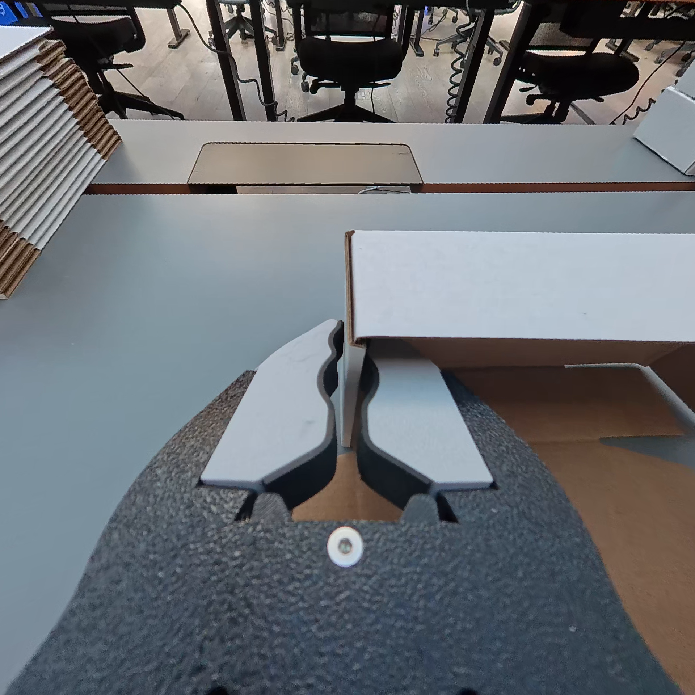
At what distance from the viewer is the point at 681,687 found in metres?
0.119

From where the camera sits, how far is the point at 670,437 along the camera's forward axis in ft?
0.577

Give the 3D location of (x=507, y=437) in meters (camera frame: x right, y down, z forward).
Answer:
(0.040, 0.022, 0.073)

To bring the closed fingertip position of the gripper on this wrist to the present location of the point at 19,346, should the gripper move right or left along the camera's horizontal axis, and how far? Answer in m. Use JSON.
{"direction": "left", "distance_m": 0.218}

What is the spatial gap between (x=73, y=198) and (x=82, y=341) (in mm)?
180

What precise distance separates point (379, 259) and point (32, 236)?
310 millimetres

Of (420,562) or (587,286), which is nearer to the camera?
(420,562)

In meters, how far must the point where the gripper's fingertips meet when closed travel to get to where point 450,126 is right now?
0.424

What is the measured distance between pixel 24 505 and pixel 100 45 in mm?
2279

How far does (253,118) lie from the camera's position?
2.085 meters

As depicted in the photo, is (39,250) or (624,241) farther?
(39,250)

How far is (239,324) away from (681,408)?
29.9 centimetres

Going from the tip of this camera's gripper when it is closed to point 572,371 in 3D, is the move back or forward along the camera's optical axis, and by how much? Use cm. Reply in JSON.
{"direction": "forward", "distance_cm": 5.4}

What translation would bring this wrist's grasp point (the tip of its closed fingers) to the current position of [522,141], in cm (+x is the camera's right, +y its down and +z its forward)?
(23.4, -26.4, 24.7)

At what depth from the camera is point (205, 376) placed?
18.8cm

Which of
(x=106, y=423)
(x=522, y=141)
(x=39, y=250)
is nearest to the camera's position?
(x=106, y=423)

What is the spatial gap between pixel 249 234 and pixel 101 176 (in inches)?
7.54

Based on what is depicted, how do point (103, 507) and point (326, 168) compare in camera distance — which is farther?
point (326, 168)

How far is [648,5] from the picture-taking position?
3.744 feet

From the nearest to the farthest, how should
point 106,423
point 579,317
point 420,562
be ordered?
point 420,562 → point 579,317 → point 106,423

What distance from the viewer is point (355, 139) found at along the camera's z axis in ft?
1.241

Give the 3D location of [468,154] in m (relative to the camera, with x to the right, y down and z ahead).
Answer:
(0.152, -0.242, 0.366)

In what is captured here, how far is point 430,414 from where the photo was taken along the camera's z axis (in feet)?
0.258

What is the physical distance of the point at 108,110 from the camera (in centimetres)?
170.0

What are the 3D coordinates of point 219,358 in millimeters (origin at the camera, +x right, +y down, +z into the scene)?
(-86, 7, 196)

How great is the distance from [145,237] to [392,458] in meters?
0.297

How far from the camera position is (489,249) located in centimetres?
10.3
